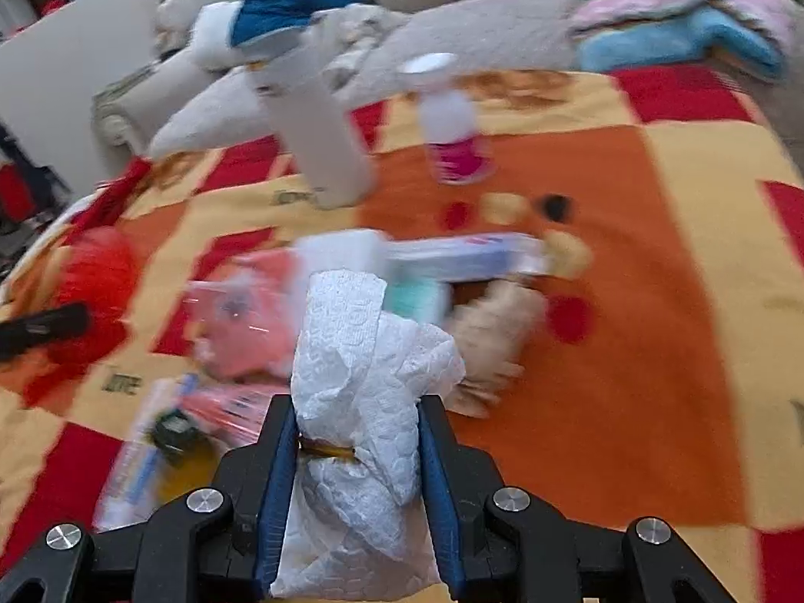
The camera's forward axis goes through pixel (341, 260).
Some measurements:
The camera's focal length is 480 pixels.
Output the position of the white flask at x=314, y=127 relative to the camera: x, y, z in centimeters, axes x right, y down, z forward. (-2.7, -13.9, 38.6)
